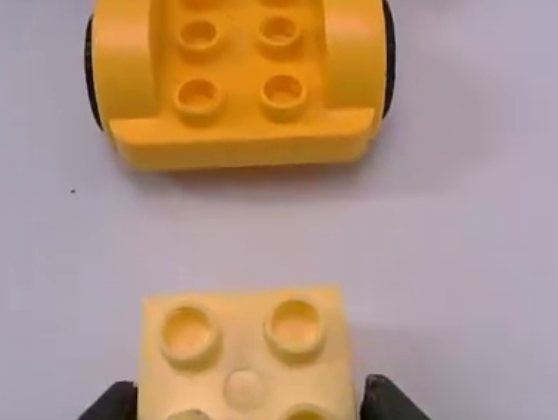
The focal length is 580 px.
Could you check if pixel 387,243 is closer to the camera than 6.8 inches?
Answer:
Yep
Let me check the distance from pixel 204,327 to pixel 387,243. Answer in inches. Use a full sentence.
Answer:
Measured in 3D, the distance from pixel 204,327 to pixel 387,243 is 1.8 inches.
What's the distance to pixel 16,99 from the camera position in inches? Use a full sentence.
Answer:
Looking through the camera, pixel 16,99 is about 5.4 inches away.
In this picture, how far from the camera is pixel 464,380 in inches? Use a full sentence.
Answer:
Pixel 464,380 appears at a camera distance of 4.2 inches.
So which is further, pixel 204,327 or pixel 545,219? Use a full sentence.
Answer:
Comparing pixel 204,327 with pixel 545,219, the object at greater depth is pixel 545,219.
